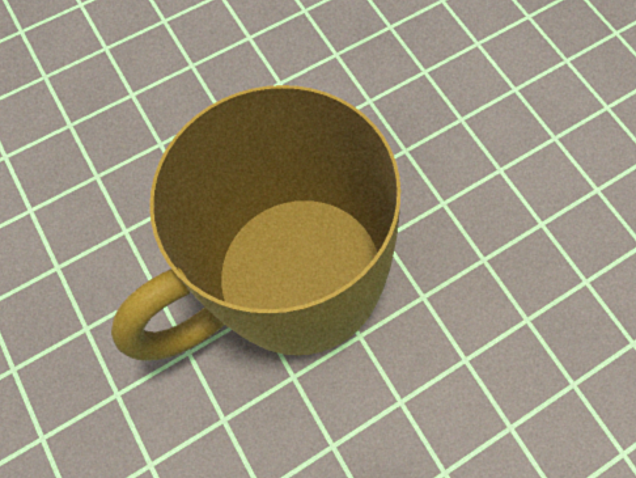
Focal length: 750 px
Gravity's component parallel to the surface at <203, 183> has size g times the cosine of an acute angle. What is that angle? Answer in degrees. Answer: Approx. 3 degrees.
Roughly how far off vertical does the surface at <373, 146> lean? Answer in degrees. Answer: Approx. 1 degree.
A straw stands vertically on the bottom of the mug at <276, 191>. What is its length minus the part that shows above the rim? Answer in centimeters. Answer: Approx. 7.9 cm.
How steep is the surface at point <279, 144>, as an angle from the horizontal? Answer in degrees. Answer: Approx. 87 degrees.
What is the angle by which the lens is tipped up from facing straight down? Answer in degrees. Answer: Approx. 22 degrees.
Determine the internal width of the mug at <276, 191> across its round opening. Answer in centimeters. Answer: Approx. 7.5 cm.
